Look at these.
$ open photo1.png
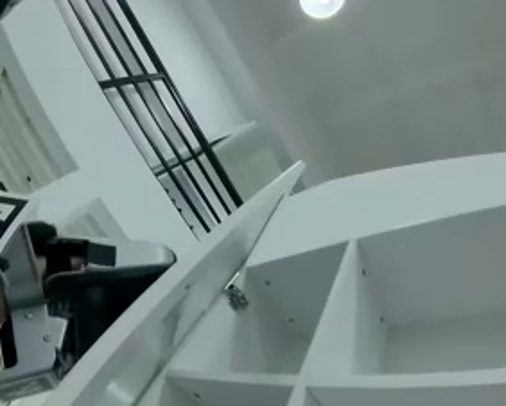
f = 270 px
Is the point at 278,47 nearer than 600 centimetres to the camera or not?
yep
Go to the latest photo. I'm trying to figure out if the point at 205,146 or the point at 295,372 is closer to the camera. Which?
the point at 295,372
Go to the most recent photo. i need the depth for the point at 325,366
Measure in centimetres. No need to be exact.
27 centimetres
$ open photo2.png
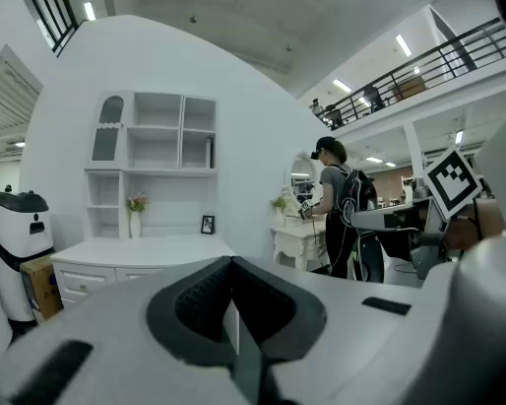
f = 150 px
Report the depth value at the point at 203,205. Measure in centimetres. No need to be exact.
124 centimetres
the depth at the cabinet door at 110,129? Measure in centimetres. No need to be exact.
68 centimetres
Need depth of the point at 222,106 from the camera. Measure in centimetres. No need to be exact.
131 centimetres
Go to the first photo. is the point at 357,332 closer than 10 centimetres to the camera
nope
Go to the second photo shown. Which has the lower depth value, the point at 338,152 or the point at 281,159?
the point at 338,152
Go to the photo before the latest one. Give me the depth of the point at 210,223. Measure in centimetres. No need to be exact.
254 centimetres
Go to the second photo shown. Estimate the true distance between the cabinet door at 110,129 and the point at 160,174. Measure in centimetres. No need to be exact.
50 centimetres
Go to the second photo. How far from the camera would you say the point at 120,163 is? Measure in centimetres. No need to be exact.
73 centimetres
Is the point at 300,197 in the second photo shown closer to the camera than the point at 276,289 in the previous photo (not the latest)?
nope
